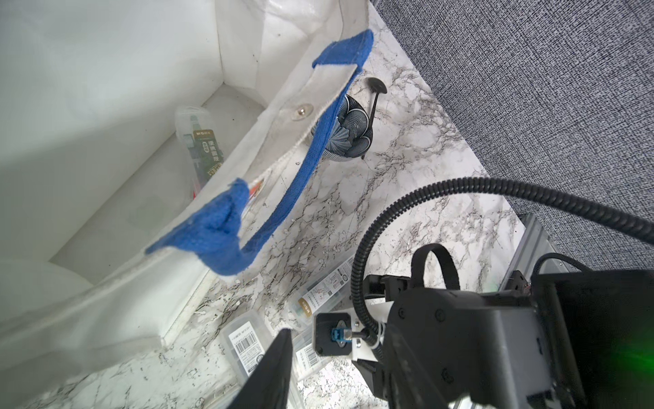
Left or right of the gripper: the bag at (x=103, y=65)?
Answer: Left
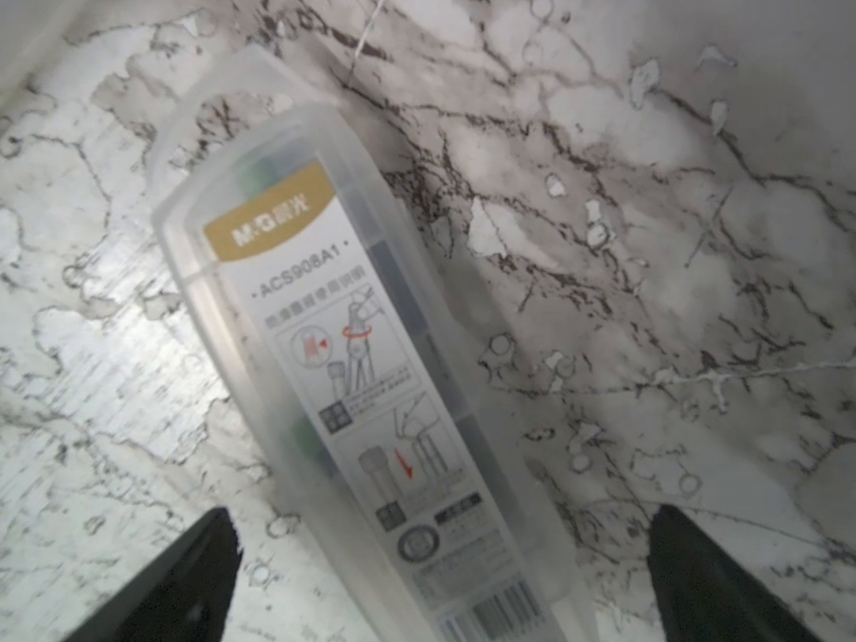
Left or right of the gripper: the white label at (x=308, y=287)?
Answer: Left
